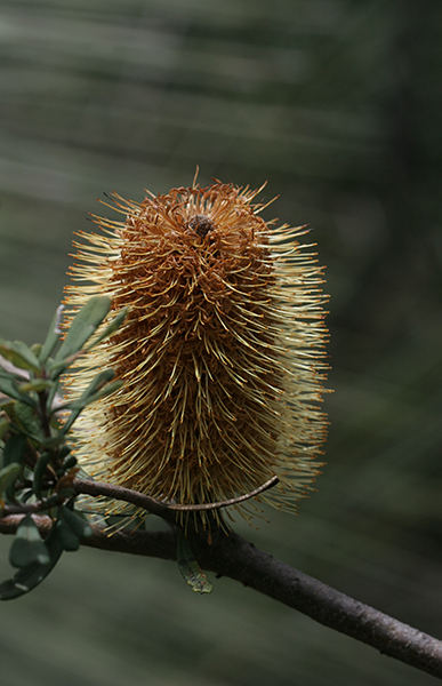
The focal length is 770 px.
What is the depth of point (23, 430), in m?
0.198
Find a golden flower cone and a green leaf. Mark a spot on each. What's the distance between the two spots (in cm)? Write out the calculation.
Golden flower cone: pixel (203, 349), depth ~ 25.4 cm
Green leaf: pixel (83, 326), depth ~ 19.7 cm
Offset in the image plane ~ 3.0 cm
Depth offset = 25.4 - 19.7 = 5.7 cm
Distance = sqrt(offset in the image plane**2 + depth offset**2) = sqrt(3.0**2 + 5.7**2) = 6.4 cm
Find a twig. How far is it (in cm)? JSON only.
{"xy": [160, 504], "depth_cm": 23.8}
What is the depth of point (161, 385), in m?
0.256
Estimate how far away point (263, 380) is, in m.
0.263
